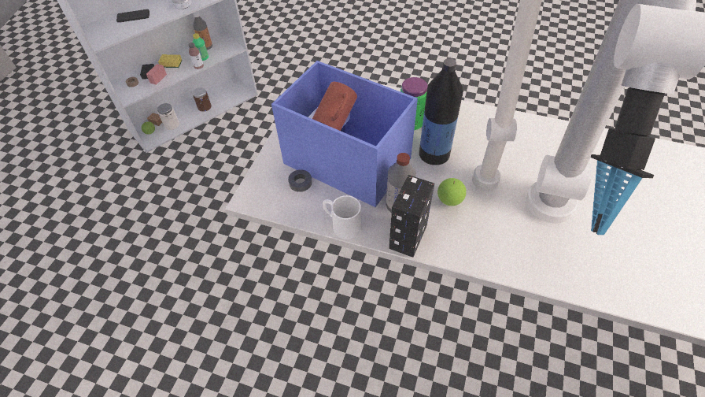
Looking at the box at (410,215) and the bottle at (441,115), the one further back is the bottle.
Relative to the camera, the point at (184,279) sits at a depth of 2.10 metres.
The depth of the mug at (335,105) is 1.15 metres.
